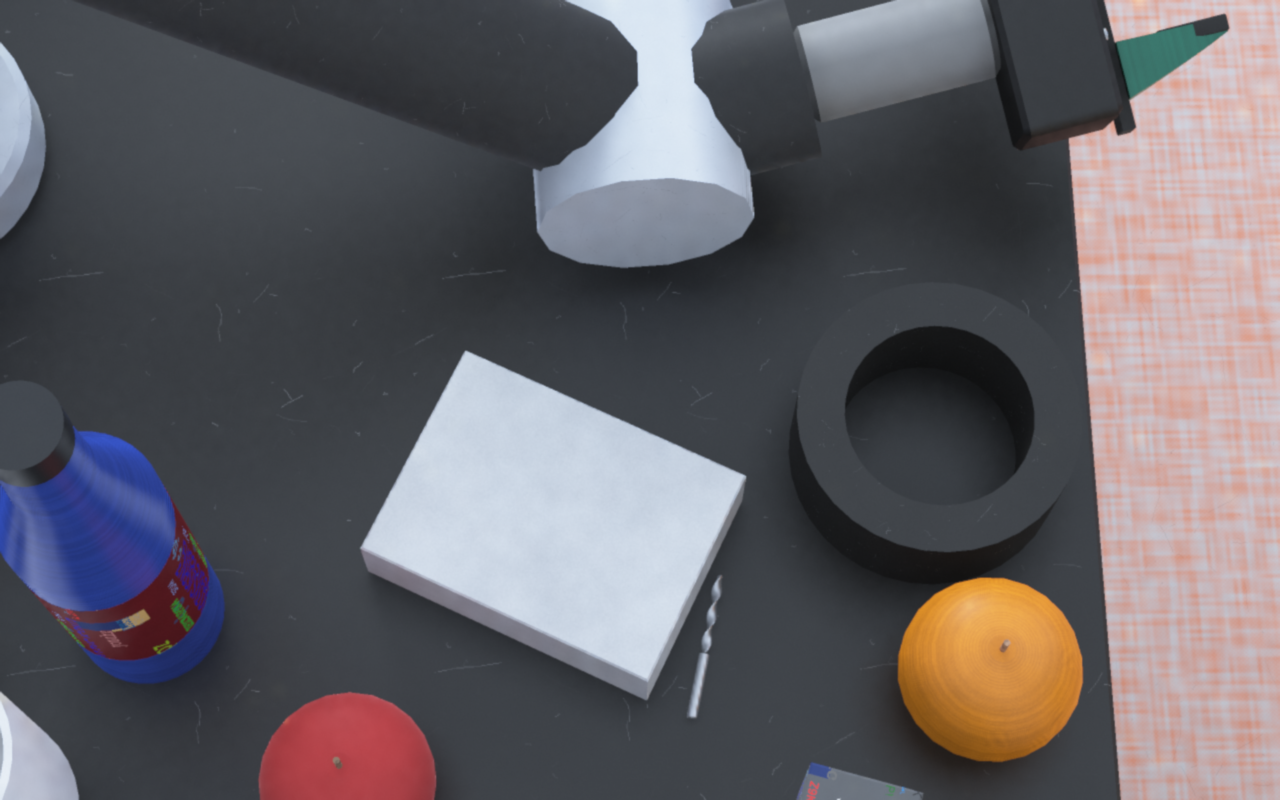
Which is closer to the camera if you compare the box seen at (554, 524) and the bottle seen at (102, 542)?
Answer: the bottle
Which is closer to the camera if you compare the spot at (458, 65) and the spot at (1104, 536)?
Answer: the spot at (458, 65)
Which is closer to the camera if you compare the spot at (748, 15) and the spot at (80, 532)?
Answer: the spot at (80, 532)
